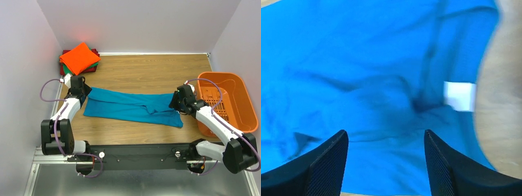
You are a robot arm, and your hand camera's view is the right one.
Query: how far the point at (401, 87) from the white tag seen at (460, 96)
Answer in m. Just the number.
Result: 0.052
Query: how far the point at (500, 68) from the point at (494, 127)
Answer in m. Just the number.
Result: 0.053
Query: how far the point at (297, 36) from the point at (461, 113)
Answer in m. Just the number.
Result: 0.171
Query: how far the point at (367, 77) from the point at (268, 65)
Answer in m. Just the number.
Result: 0.110
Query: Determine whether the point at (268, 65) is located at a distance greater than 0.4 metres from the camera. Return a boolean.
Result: false
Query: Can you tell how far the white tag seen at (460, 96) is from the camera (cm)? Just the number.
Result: 19.8
